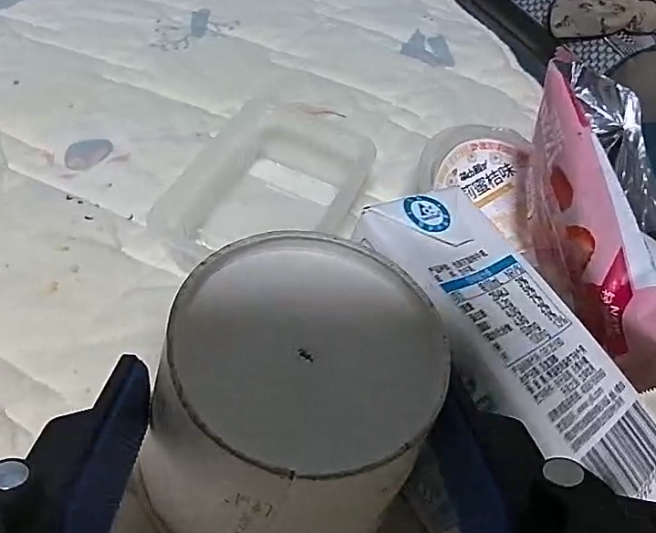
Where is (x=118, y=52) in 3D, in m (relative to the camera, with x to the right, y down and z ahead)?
(-0.117, -0.120, 0.285)

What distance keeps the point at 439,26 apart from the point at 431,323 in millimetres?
323

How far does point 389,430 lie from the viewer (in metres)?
0.093

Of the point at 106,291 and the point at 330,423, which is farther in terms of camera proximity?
the point at 106,291

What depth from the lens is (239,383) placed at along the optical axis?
0.095 meters

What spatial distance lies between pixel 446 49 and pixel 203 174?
0.662 feet

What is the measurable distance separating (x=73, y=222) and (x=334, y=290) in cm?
14.4

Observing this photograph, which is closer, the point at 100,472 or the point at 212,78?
the point at 100,472

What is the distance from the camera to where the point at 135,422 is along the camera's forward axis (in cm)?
10.4

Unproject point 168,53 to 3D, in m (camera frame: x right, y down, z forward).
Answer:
(-0.089, -0.120, 0.291)

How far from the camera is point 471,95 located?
317 mm

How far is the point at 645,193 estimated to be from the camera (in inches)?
6.04

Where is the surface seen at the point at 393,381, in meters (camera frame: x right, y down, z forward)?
(0.012, 0.021, 0.099)

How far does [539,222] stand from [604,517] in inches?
5.27

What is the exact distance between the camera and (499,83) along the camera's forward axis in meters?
0.334

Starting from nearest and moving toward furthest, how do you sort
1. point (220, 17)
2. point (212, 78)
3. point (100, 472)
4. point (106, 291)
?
point (100, 472) < point (106, 291) < point (212, 78) < point (220, 17)

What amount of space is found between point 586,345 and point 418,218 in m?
0.058

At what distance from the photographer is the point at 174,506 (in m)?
0.119

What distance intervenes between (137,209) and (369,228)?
0.115 metres

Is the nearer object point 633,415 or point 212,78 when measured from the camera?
point 633,415

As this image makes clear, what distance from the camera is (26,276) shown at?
0.188 metres

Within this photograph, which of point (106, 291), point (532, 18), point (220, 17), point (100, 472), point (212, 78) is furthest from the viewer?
point (532, 18)

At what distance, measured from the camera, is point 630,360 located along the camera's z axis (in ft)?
0.463
